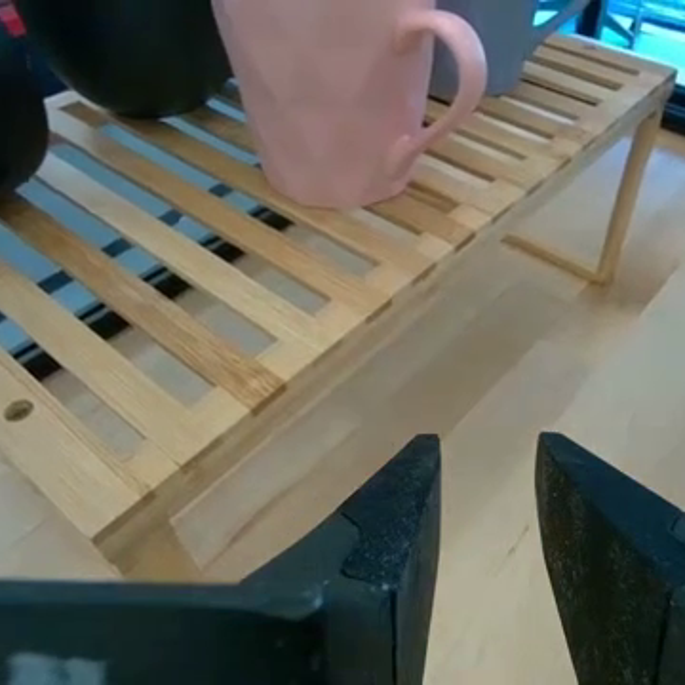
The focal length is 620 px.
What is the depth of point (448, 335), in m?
0.453
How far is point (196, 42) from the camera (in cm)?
28.0
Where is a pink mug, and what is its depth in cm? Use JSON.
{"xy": [332, 56], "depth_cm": 22.0}
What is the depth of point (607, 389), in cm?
42.1
